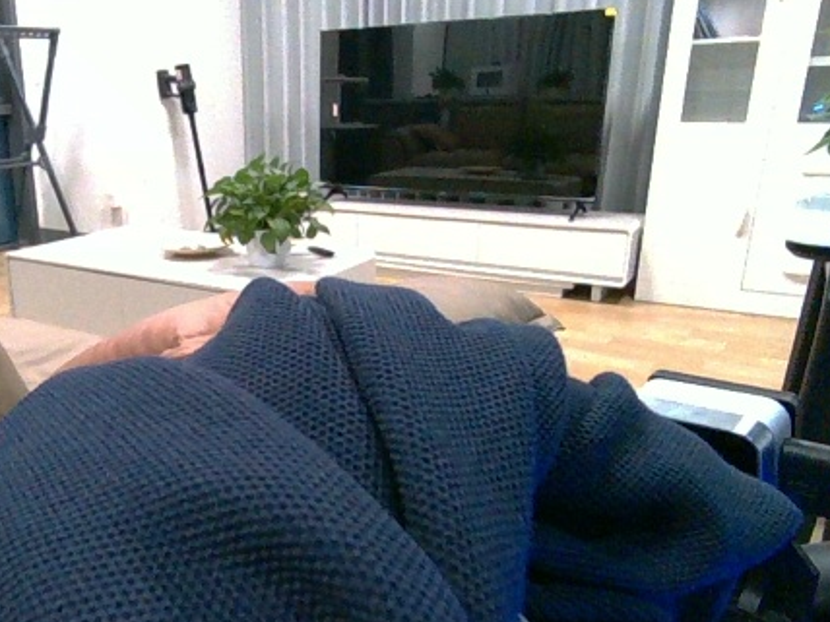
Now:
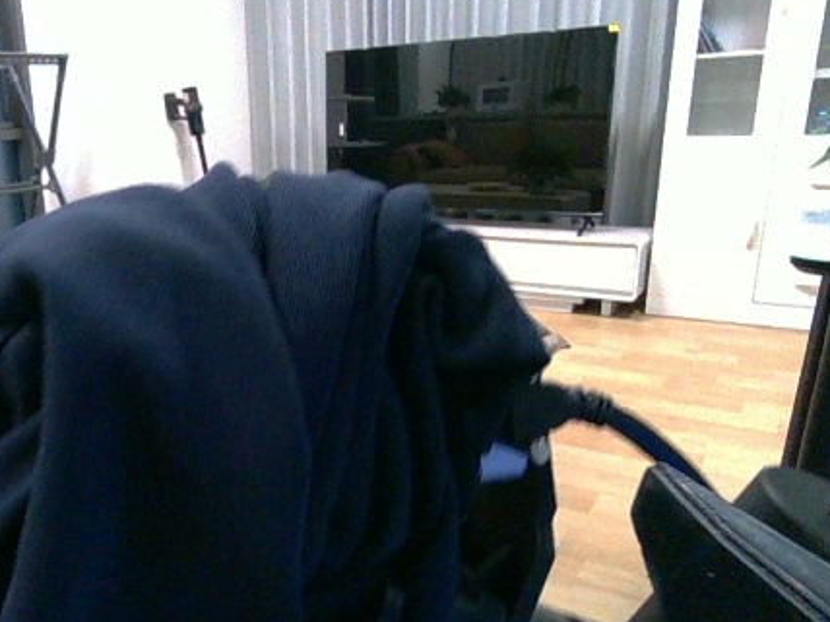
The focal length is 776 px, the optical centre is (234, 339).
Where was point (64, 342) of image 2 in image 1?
moved
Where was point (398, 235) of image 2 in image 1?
moved
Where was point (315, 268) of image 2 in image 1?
moved
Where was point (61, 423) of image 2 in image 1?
moved
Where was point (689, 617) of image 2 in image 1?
on the gripper
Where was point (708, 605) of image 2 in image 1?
on the gripper
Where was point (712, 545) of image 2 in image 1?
on the gripper
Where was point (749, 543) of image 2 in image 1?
on the gripper
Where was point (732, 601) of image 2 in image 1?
on the gripper
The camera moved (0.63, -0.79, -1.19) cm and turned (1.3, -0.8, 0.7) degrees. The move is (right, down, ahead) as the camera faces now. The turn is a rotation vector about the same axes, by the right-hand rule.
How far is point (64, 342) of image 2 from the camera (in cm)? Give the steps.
Same point in image 1: it moved, so can't triangulate
Depth by eye ≈ 12.5 cm
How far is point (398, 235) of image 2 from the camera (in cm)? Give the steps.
Same point in image 1: it moved, so can't triangulate
Depth by eye ≈ 15.2 cm
